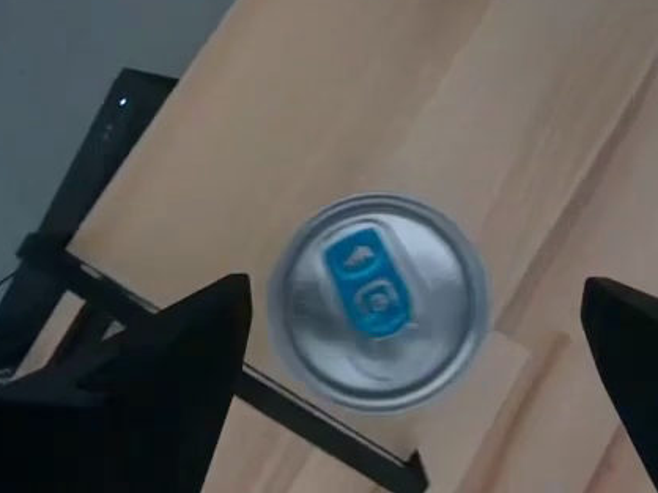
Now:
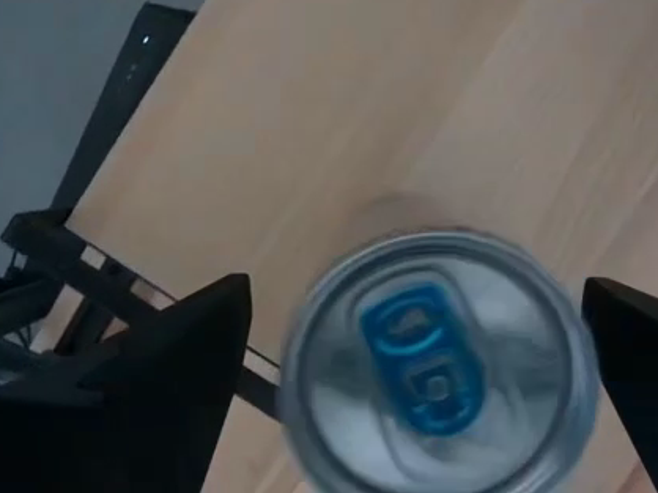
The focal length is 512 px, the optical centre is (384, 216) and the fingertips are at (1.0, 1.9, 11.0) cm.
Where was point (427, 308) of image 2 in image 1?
[370, 246]
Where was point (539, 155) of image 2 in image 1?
[470, 177]
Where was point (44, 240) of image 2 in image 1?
[50, 255]
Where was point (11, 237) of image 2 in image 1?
[25, 250]
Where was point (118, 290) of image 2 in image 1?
[117, 297]
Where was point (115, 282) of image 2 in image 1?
[110, 294]
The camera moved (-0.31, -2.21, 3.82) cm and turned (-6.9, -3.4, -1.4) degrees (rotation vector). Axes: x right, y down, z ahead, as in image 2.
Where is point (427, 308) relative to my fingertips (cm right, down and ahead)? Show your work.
In image 1: (370, 246)
Lens distortion: small
Without the rotation = (370, 246) rotated by (6.9, 3.4, 1.4) degrees = (400, 184)
Parallax in y = 184 − 308 = -124 px
Pixels from centre = 184 − 216 = -32 px
Depth = (focal length × move down − pixels from centre × move ahead) ÷ parallax = (512 × (-2.21) − (-32) × 3.82) ÷ (-124) = (-1131.52 − (-122.24)) ÷ (-124) = -1009.28 ÷ (-124) = 8.1 cm
Right of the camera = (x − centre x) × depth ÷ focal length = (427 − 384) × 8.1 ÷ 512 = 0.7 cm
Down from the camera = (y − centre y) × depth ÷ focal length = (308 − 216) × 8.1 ÷ 512 = 1.5 cm
Offset = (right, down, depth) − fingertips = (0.7, 1.5, 8.1) − (1.0, 1.9, 11.0) = (-0.3, -0.4, -2.9) cm
If I closed now, would that point be between the fingertips? maybe
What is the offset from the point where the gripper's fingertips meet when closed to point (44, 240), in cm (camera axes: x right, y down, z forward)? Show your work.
In image 1: (50, 255)
Lens distortion: small
Without the rotation = (50, 255) rotated by (6.9, 3.4, 1.4) degrees = (92, 185)
Parallax in y = 185 − 240 = -55 px
Pixels from centre = 185 − 216 = -31 px
Depth = (focal length × move down − pixels from centre × move ahead) ÷ parallax = (512 × (-2.21) − (-31) × 3.82) ÷ (-55) = (-1131.52 − (-118.42)) ÷ (-55) = -1013.1 ÷ (-55) = 18.4 cm
Right of the camera ≈ -12.4 cm
Down from the camera ≈ 0.9 cm
Offset = (right, down, depth) − fingertips = (-12.4, 0.9, 18.4) − (1.0, 1.9, 11.0) = (-13.4, -1.0, 7.4) cm
If I closed now, would that point be between the fingertips? no
